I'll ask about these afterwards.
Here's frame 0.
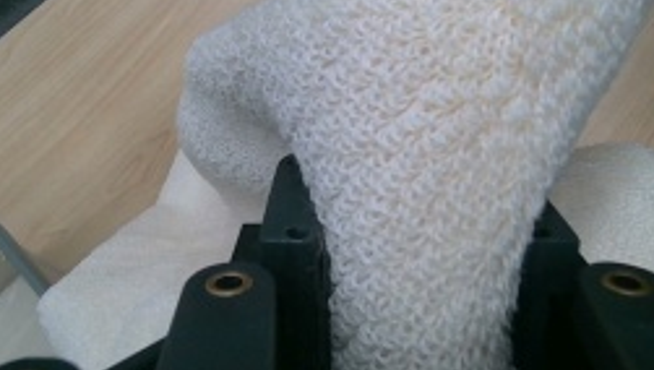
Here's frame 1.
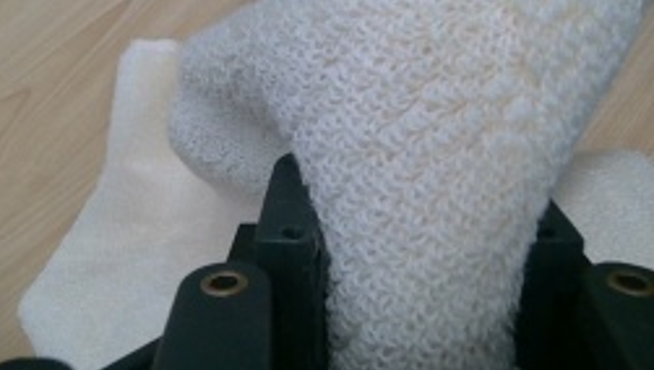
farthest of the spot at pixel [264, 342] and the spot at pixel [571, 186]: the spot at pixel [571, 186]
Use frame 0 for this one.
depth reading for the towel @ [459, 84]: 3 in
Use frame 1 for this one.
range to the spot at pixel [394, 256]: 3 in
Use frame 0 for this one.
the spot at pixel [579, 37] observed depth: 3 in
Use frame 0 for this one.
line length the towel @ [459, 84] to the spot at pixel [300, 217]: 1 in
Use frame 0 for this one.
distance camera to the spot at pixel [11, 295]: 15 in
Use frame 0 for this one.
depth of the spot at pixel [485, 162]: 3 in
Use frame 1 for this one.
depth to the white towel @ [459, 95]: 3 in
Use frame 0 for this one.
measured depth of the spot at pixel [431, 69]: 3 in
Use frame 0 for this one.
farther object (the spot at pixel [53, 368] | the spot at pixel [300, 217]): the spot at pixel [300, 217]
